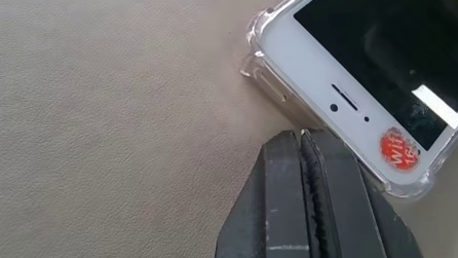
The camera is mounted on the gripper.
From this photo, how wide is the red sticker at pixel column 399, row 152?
1.2 centimeters.

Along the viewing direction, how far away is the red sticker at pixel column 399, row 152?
10.8 centimeters.

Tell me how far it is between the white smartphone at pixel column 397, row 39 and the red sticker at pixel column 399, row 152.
3.4 centimeters.

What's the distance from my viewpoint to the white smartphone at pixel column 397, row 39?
11.9 centimeters.

